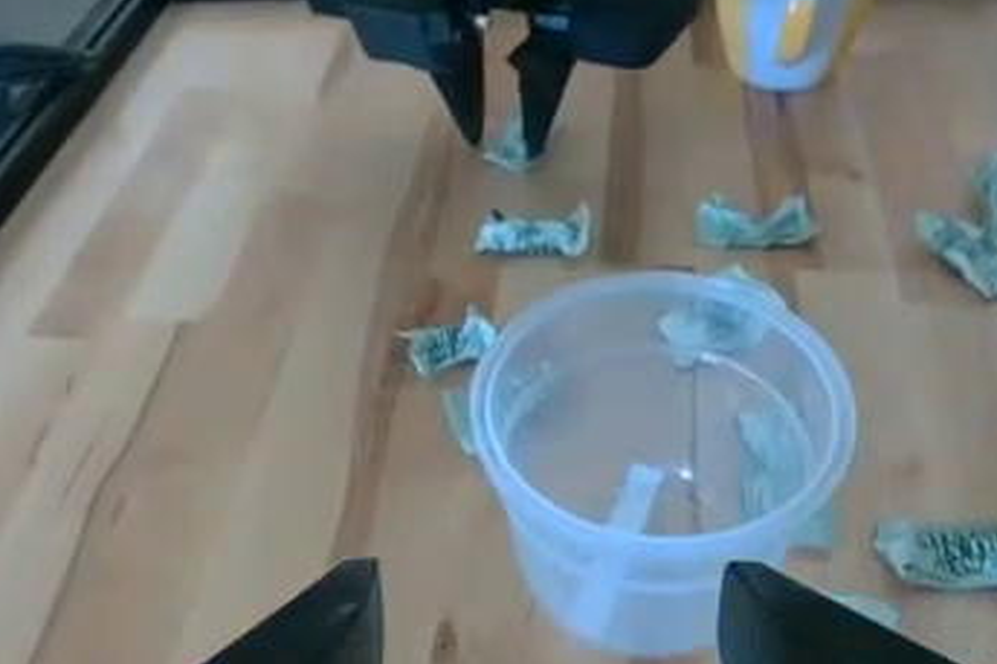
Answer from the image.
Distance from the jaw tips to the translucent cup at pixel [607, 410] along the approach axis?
10.1 inches
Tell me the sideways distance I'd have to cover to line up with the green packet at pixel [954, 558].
5.9 inches to the right
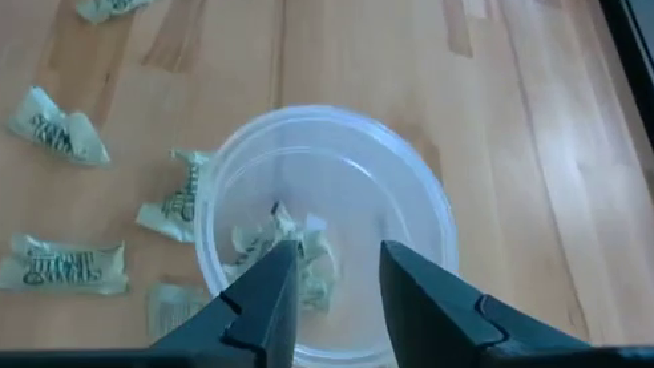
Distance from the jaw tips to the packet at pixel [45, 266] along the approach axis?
3.1 inches
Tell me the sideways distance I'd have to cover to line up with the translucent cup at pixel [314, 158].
0.3 inches to the left
